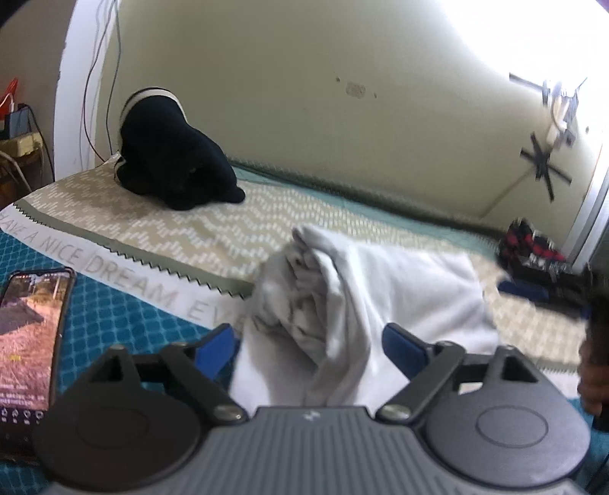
depth reading for the surface at (454, 203) (cm) = 63.2
depth at the surface at (448, 82) (cm) = 47.3
d_depth(the surface at (341, 43), the surface at (154, 350)) (cm) = 28.9
